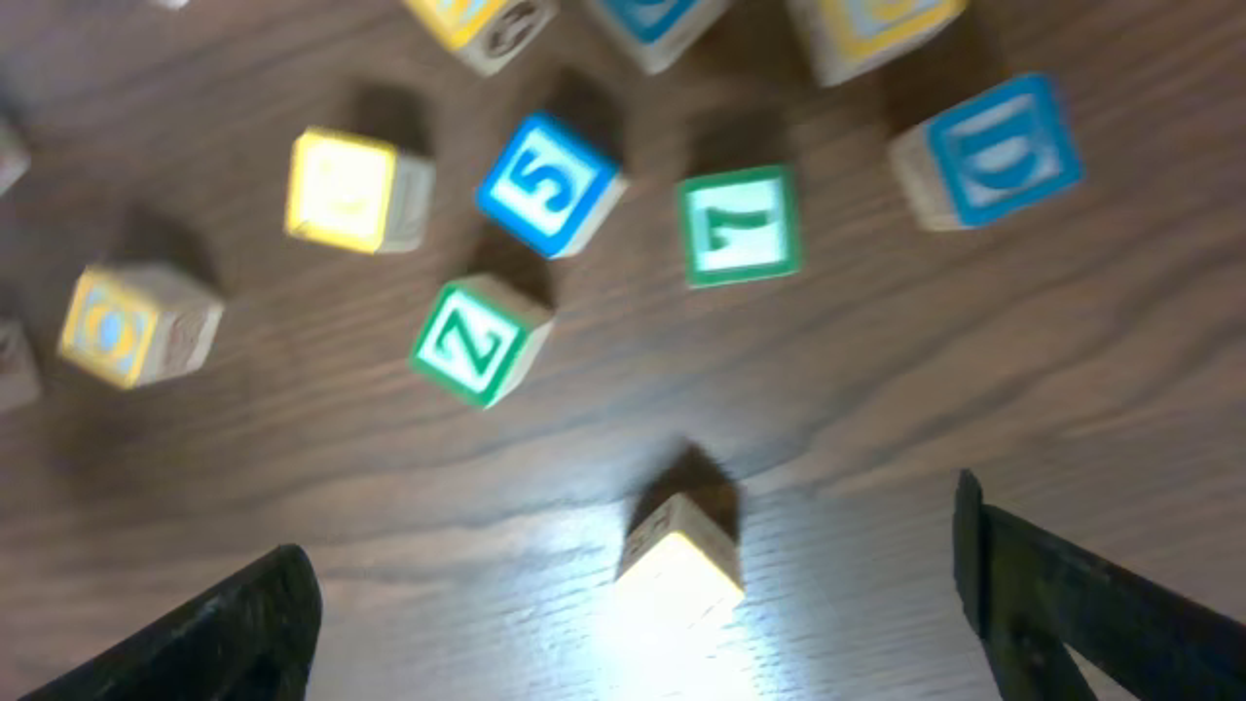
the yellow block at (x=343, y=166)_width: 32 millimetres.
